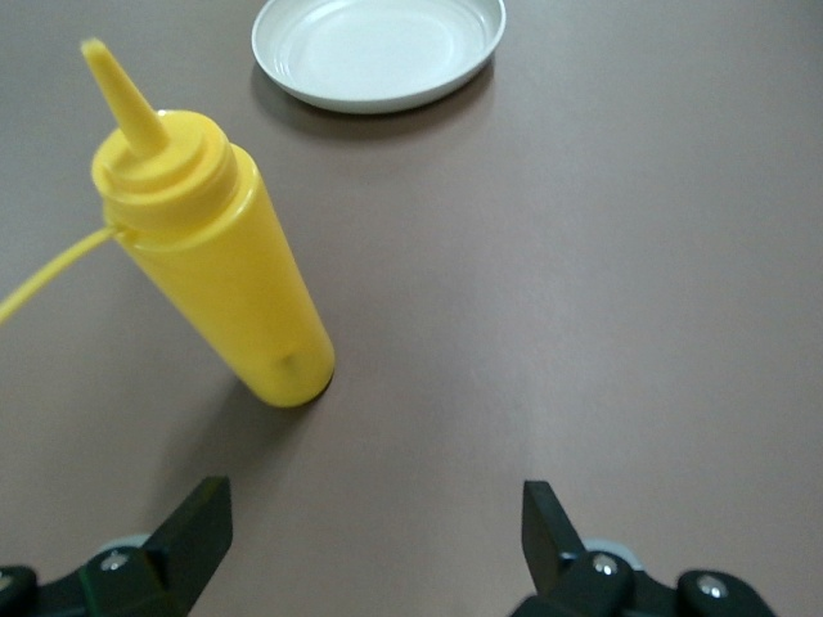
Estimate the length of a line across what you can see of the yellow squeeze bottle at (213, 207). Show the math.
Real size ≈ 4.8 cm
Edge pixels: (144, 270), (257, 168)
Size in pixels = sqrt((257 - 144)^2 + (270 - 168)^2) = 152 px
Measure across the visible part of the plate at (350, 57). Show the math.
Real size ≈ 17.6 cm
Edge pixels: (256, 56), (489, 56)
Size in pixels = 489 - 256 = 233 px
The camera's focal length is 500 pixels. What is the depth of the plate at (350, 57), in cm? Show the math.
Distance = focal length * real size / size in pixels = 500 * 17.6 / 233 = 37.8 cm
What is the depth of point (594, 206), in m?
0.31
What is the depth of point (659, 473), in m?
0.23
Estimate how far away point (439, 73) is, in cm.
37.9
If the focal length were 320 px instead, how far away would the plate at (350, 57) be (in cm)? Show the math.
Distance = focal length * real size / size in pixels = 320 * 17.6 / 233 = 24.2 cm
